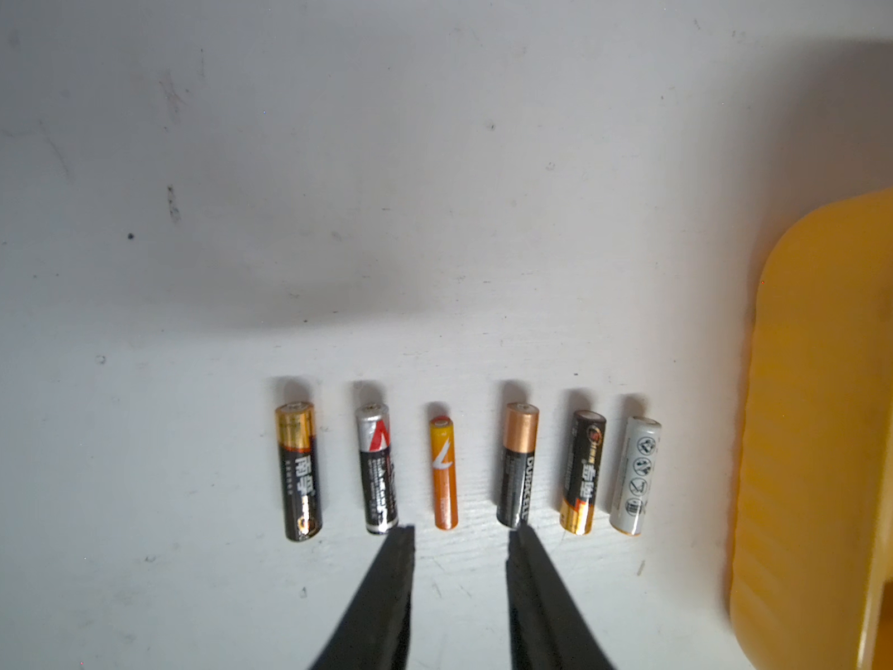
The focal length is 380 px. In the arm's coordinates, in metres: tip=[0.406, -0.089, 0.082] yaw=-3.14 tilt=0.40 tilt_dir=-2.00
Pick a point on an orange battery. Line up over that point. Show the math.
Orange battery: at (441, 426)
Where the gripper would land: (439, 444)
Gap right in the image ≈ 0.001 m
Gap up in the image ≈ 0.006 m
Image right, in the arm's axes = (cos(yaw), sin(yaw)) = (cos(-3.14), sin(-3.14)) = (-1.000, -0.002)
Image up, in the arm's axes = (-sin(yaw), cos(yaw)) = (0.002, -1.000)
Move = gap right · image right + gap up · image up = 0.001 · (-1.000, -0.002) + 0.006 · (0.002, -1.000) = (-0.001, -0.006) m
Goal = tip + move = (0.406, -0.089) + (-0.001, -0.006) = (0.405, -0.095) m
Length of the move = √((-0.001)² + (-0.006)²) = 0.006 m
Lined up before the move (within 0.02 m)? 0.006 < 0.02, so yes
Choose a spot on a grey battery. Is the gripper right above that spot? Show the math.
Grey battery: at (642, 429)
Where the gripper would land: (439, 444)
Gap right in the image ≈ 0.089 m
Gap up in the image ≈ 0.002 m
Image right, in the arm's axes = (cos(yaw), sin(yaw)) = (cos(-3.14), sin(-3.14)) = (-1.000, -0.002)
Image up, in the arm's axes = (-sin(yaw), cos(yaw)) = (0.002, -1.000)
Move = gap right · image right + gap up · image up = 0.089 · (-1.000, -0.002) + 0.002 · (0.002, -1.000) = (-0.089, -0.002) m
Goal = tip + move = (0.406, -0.089) + (-0.089, -0.002) = (0.317, -0.091) m
Length of the move = √((-0.089)² + (-0.002)²) = 0.089 m
Lined up (within 0.02 m)? 0.089 ≥ 0.02, so no
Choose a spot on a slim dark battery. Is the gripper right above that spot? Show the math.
Slim dark battery: at (296, 429)
Where the gripper would land: (439, 444)
Gap right in the image ≈ -0.054 m
Gap up in the image ≈ 0.010 m
Image right, in the arm's axes = (cos(yaw), sin(yaw)) = (cos(-3.14), sin(-3.14)) = (-1.000, -0.002)
Image up, in the arm's axes = (-sin(yaw), cos(yaw)) = (0.002, -1.000)
Move = gap right · image right + gap up · image up = -0.054 · (-1.000, -0.002) + 0.010 · (0.002, -1.000) = (0.054, -0.010) m
Goal = tip + move = (0.406, -0.089) + (0.054, -0.010) = (0.460, -0.099) m
Length of the move = √(0.054² + (-0.010)²) = 0.055 m
Lined up (within 0.02 m)? 0.055 ≥ 0.02, so no
